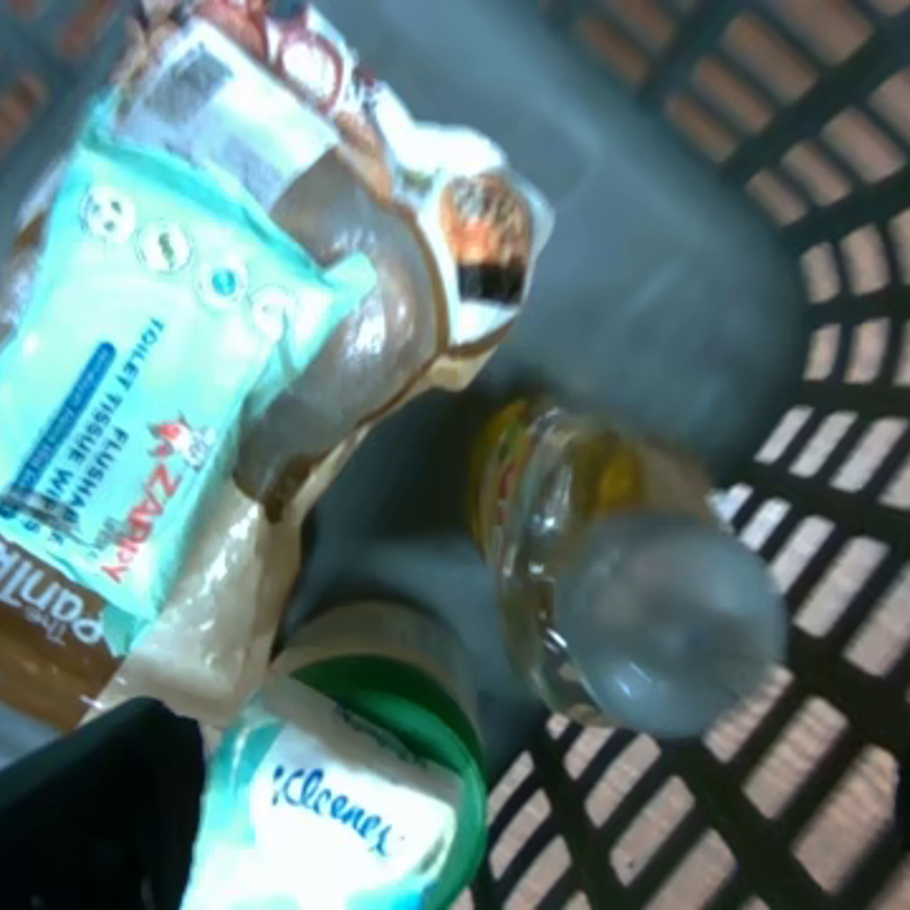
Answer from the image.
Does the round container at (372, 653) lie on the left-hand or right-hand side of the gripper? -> Left.
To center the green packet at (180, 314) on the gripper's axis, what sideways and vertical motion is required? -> 8.8 cm left, then 1.5 cm up.
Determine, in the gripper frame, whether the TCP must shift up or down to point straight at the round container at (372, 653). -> Down.
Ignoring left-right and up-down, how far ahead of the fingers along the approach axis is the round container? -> 9.8 cm.
